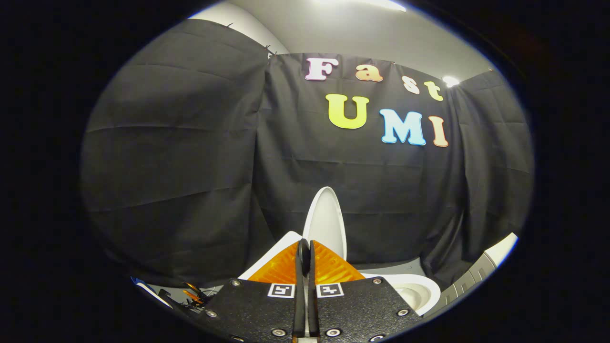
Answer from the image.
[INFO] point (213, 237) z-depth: 71 centimeters
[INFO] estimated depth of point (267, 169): 106 centimeters
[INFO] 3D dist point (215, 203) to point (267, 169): 45 centimeters
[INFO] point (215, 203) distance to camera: 75 centimeters
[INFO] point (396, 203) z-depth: 103 centimeters
